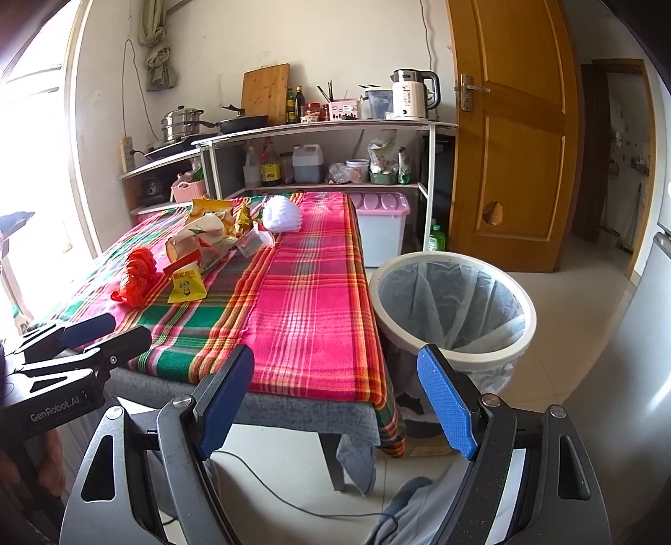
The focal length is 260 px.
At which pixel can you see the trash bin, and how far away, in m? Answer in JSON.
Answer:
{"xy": [452, 302], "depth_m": 0.435}

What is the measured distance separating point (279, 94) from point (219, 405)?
1550 mm

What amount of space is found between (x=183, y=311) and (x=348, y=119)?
3.197 feet

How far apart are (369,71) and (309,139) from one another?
0.550 metres

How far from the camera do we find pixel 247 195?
1428 millimetres

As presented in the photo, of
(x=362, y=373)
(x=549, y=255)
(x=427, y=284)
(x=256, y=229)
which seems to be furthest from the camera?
(x=549, y=255)

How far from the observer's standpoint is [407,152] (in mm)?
1249

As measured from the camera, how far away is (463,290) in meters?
0.414

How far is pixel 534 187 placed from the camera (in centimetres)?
93.3

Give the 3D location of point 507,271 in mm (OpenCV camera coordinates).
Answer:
(959, -57, 1194)

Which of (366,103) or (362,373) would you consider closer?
(362,373)

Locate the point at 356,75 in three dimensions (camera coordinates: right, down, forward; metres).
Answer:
(0.126, -1.157, 1.102)

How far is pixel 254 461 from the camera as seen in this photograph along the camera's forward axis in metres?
0.520

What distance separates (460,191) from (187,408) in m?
1.236

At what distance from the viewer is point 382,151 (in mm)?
1137

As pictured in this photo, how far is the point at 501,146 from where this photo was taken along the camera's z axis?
0.869m

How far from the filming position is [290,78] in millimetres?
1141
